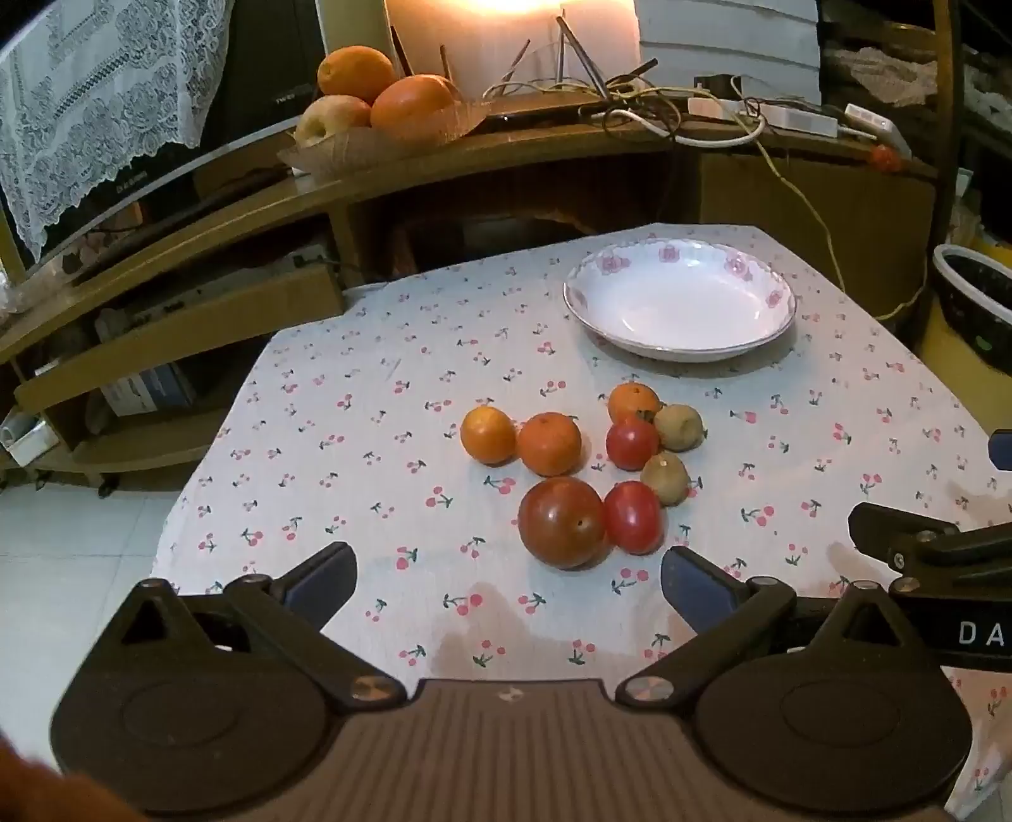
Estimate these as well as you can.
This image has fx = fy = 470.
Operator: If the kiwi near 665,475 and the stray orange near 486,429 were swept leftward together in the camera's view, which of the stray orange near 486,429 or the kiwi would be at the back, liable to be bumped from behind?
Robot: the kiwi
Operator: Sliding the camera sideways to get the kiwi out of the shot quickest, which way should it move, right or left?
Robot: left
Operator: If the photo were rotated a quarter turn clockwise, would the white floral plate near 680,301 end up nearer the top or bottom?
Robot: bottom
